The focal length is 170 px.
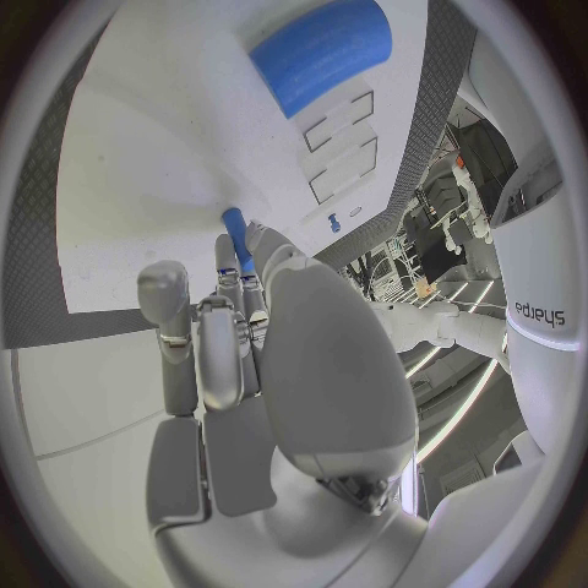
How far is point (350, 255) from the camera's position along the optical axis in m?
0.55

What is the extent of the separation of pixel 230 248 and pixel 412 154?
263mm

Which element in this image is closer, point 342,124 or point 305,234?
point 342,124

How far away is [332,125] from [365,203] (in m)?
0.18

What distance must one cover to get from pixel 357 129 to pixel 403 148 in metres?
0.12

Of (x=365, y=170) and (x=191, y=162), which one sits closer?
(x=191, y=162)

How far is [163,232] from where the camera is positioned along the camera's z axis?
4.25 inches

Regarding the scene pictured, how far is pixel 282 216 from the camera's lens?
18.1 centimetres

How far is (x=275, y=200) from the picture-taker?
0.499ft

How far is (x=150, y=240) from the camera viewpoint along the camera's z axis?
105 mm

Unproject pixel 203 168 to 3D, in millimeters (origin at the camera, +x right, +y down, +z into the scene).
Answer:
(-55, -65, 87)

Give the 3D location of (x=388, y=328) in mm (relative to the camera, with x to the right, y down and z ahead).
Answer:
(228, 65, 331)

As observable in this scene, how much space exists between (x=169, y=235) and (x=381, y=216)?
0.40 meters

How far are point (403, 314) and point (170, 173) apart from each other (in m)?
0.46

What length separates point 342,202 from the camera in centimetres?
20.4

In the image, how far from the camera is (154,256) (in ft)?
0.41

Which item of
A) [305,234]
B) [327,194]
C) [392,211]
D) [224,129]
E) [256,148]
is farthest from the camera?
[392,211]

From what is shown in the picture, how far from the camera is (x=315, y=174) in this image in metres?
0.13

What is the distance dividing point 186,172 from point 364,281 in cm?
82.7

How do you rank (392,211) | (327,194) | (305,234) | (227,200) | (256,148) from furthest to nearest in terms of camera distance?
(392,211) > (305,234) > (327,194) > (227,200) > (256,148)

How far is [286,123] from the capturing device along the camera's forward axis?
3.41 inches

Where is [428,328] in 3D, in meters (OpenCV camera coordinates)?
(0.390, 0.080, 0.359)

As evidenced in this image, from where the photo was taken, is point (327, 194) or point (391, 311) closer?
point (327, 194)
